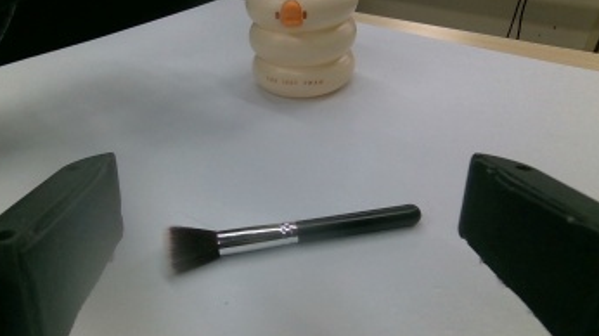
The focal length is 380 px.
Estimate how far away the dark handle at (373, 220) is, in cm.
22.3
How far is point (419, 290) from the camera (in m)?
0.187
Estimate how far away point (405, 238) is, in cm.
21.4
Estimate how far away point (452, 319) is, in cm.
17.3
